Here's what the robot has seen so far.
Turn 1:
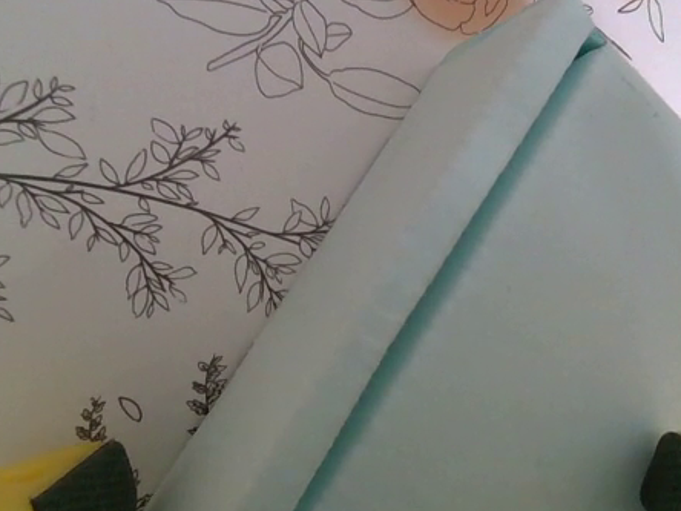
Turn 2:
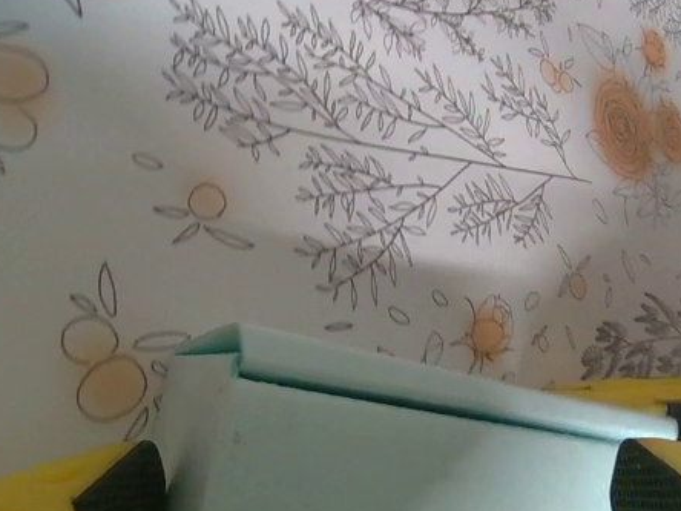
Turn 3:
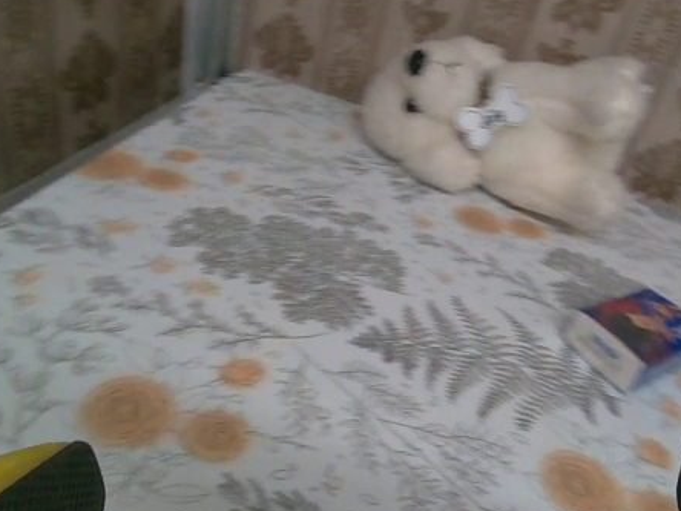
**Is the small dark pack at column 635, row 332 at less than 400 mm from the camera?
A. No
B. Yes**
B.

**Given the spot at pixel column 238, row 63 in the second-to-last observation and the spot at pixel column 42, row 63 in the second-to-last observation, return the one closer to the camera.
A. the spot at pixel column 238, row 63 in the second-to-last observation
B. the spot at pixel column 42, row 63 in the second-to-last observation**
B.

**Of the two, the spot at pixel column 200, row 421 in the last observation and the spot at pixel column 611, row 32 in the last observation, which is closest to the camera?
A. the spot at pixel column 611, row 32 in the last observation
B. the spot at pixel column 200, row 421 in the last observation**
B.

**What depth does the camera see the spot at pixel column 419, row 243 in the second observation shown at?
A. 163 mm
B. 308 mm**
A.

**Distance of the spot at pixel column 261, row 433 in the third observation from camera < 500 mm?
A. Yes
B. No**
A.

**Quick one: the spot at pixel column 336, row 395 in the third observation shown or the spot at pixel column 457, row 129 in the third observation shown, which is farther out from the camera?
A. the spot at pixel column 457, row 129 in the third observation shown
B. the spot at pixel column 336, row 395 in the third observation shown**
A.

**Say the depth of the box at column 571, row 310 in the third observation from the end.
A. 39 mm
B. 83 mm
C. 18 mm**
B.

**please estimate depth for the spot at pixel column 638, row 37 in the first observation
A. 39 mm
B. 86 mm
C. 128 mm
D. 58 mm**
C.

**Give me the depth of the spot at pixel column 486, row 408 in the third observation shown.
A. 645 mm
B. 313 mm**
B.

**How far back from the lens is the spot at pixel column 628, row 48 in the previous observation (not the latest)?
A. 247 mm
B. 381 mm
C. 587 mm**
A.

